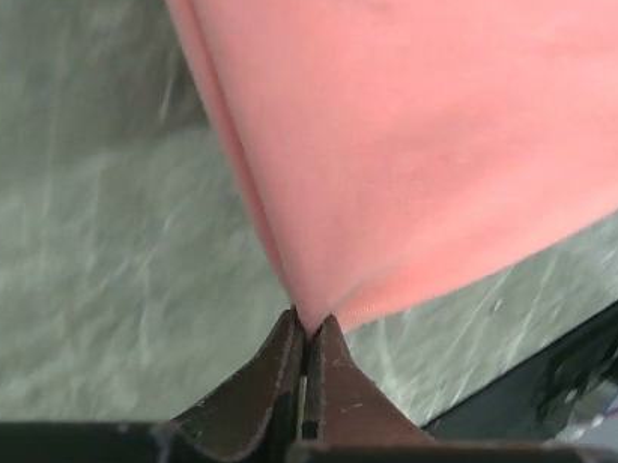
Is the point at (593,385) more in the foreground than the point at (142,223)? (Y/N)
N.

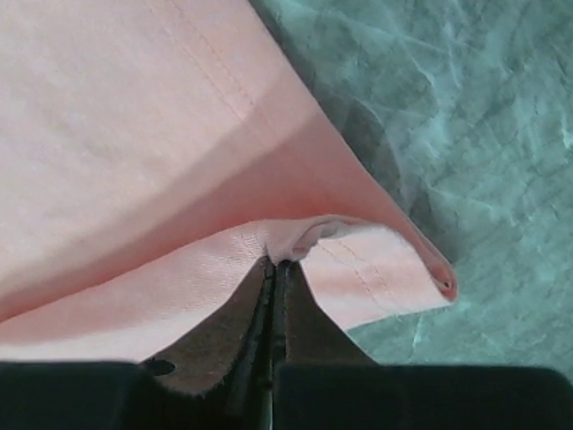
Is the point at (210,95) more in the foreground than the point at (290,329)? (Y/N)
N.

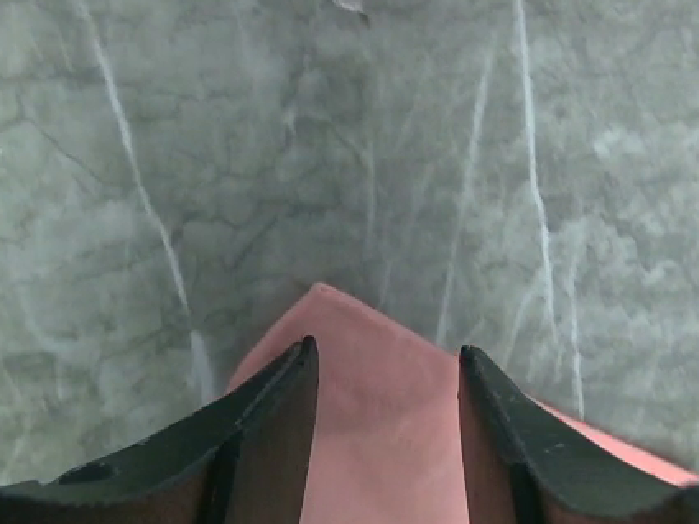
Is the point at (41,242) more in the foreground than the point at (318,220)? (Y/N)
Y.

